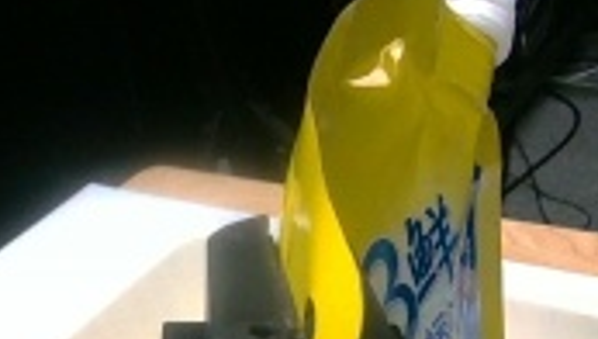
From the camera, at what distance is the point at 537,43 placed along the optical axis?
2.042 meters

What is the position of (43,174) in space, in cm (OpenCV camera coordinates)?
(-46.3, 0.7, 132.3)

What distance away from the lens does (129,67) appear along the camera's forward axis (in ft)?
4.844

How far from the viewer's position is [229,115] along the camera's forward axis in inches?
63.95

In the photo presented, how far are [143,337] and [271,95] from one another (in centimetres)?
133.4

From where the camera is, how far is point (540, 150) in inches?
74.43

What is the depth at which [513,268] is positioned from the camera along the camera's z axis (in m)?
0.470

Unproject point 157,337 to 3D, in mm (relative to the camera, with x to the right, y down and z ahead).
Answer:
(-71, 84, 368)

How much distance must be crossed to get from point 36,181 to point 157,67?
1.215ft

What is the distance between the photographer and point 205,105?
1628mm

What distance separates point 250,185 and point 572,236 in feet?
0.852

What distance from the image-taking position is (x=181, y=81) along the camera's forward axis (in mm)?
1598

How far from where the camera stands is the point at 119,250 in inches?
23.12

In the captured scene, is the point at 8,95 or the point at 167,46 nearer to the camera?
the point at 8,95

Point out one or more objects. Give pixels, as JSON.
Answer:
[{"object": "yellow pouch", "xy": [406, 233]}]

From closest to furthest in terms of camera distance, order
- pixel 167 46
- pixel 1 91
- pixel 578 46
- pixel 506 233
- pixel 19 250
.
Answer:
pixel 506 233 → pixel 19 250 → pixel 1 91 → pixel 167 46 → pixel 578 46

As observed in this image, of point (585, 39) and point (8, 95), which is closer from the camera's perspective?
point (8, 95)

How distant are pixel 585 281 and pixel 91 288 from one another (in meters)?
0.335
